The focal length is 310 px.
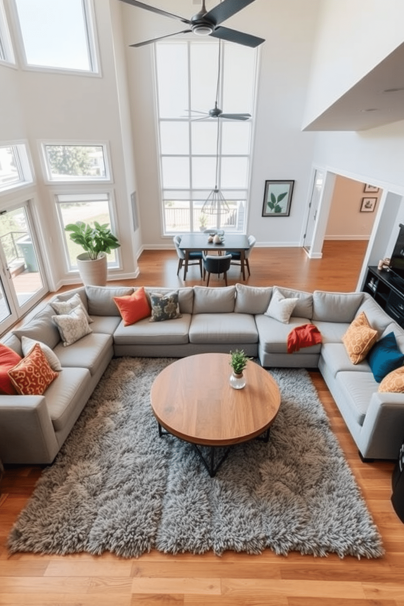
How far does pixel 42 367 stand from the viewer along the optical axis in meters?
2.87

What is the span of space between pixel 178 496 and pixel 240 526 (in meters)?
0.52

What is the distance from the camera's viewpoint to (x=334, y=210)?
8812 millimetres

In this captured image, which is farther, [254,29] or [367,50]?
[254,29]

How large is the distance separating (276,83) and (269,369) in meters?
6.48

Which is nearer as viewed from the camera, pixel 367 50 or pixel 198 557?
pixel 198 557

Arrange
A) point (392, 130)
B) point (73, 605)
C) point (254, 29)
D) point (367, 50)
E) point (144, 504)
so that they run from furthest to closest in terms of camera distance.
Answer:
point (254, 29) > point (392, 130) > point (367, 50) > point (144, 504) > point (73, 605)

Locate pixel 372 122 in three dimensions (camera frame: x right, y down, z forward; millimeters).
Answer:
(2618, -2775, 4742)

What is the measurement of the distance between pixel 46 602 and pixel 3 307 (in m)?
3.98

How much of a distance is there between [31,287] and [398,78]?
19.3ft

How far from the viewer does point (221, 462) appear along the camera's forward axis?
2693mm

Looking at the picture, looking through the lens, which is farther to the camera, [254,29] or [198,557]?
[254,29]

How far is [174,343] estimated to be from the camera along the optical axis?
3.89m

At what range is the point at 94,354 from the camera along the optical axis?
3.45 metres

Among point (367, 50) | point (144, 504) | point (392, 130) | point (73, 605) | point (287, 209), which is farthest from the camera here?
point (287, 209)

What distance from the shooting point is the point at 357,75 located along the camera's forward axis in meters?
3.21

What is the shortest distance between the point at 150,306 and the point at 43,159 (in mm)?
3431

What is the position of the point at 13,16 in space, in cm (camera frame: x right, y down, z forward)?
(-270, -409, 441)

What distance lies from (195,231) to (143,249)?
1.51m

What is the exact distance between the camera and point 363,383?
301 cm

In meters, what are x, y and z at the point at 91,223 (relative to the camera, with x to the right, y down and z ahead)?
(-2.16, -1.56, 6.05)

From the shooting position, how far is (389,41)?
8.42 ft

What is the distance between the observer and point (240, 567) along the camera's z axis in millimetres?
2086
